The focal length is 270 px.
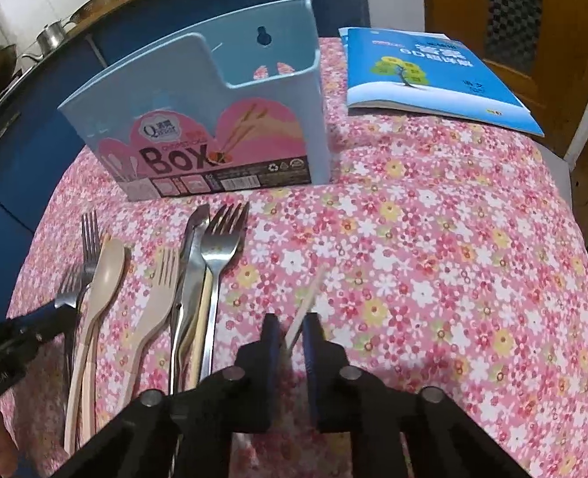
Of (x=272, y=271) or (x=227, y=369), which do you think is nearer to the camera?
(x=227, y=369)

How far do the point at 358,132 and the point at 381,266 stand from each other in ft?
0.391

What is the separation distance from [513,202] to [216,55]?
0.735 feet

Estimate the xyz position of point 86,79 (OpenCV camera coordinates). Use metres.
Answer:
(-0.440, -0.354, 0.379)

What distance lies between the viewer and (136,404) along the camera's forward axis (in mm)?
58

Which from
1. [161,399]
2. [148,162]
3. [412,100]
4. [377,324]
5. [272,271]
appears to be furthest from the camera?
[412,100]

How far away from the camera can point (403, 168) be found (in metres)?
0.173

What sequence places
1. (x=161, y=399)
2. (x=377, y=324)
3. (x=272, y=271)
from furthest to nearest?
1. (x=272, y=271)
2. (x=377, y=324)
3. (x=161, y=399)

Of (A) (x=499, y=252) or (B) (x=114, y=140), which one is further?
(B) (x=114, y=140)

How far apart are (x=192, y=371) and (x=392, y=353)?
9.8 cm

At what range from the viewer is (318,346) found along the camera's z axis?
3.79 inches

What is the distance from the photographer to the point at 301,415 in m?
0.102

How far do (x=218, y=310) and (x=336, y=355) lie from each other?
0.073 m

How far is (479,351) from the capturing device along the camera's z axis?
98 millimetres

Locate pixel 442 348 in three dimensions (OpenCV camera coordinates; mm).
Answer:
(69, 49, 104)

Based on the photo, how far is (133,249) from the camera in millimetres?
177

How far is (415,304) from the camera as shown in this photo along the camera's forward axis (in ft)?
0.389

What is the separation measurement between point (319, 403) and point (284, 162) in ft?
0.445

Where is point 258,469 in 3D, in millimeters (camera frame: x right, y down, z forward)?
(-16, 106, 91)

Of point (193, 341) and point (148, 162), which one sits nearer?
point (193, 341)

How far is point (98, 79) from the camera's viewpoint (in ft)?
0.358

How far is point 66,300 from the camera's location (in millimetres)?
163

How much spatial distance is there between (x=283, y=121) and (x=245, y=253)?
0.254 ft
